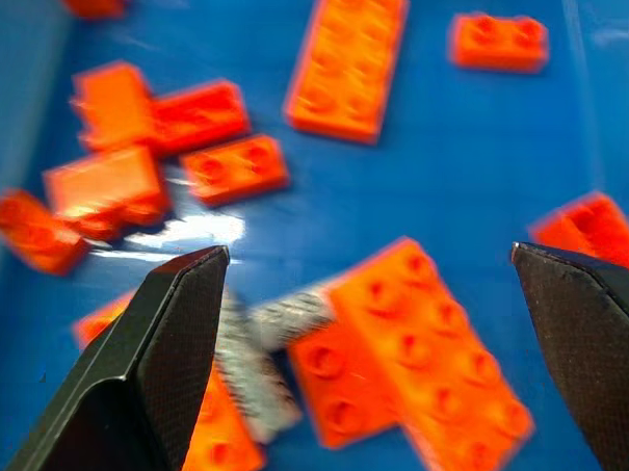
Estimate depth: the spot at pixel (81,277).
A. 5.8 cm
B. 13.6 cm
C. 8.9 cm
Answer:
B. 13.6 cm
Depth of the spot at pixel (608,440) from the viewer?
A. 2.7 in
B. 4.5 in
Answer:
A. 2.7 in
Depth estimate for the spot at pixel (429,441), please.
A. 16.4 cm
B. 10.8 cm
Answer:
B. 10.8 cm
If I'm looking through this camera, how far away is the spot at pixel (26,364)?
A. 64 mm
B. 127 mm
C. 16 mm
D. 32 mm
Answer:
B. 127 mm
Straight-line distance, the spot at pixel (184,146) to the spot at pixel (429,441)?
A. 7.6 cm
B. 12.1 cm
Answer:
B. 12.1 cm
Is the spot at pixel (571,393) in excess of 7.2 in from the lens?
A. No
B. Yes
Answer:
A. No
